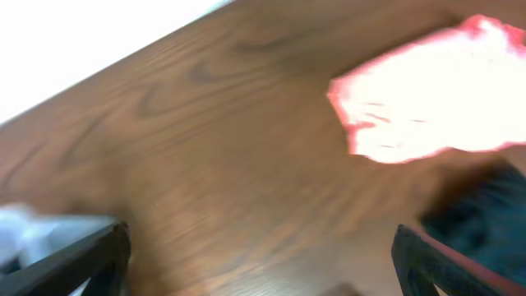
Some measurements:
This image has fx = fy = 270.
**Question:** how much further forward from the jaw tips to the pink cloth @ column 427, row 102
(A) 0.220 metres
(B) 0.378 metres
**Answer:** A

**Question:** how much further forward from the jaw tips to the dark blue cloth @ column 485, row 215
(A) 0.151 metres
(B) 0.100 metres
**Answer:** A

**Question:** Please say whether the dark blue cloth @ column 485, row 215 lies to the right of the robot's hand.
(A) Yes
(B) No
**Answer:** A

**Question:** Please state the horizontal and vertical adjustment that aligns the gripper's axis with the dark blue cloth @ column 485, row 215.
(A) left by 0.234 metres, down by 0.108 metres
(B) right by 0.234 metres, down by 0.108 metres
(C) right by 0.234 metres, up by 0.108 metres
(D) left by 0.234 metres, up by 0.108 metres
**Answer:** B

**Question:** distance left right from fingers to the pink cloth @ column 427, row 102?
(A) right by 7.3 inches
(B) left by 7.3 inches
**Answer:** A

